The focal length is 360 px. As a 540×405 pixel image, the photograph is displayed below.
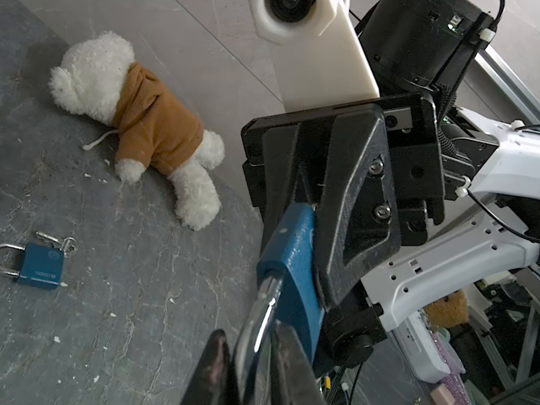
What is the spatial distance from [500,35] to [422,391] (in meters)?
0.631

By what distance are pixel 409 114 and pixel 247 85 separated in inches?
21.45

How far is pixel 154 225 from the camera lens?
50.1cm

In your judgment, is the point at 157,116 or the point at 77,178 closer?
the point at 77,178

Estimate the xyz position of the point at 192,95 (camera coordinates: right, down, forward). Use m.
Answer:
(-0.156, -0.203, 0.695)

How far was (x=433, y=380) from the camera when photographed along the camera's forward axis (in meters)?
0.782

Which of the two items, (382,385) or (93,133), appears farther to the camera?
(382,385)

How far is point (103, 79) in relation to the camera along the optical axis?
19.00 inches

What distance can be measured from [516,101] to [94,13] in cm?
78.2

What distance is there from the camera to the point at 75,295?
363 millimetres

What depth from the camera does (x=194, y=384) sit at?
76 mm

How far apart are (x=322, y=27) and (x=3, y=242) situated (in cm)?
34.3

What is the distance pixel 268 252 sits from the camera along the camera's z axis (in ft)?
0.369

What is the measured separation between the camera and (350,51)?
0.162 meters

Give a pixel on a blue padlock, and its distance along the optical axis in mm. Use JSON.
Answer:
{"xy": [39, 262], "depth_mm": 338}

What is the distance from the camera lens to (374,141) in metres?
0.155

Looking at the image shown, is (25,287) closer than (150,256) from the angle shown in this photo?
Yes

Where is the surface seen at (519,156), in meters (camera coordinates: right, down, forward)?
(0.216, -0.040, 0.322)
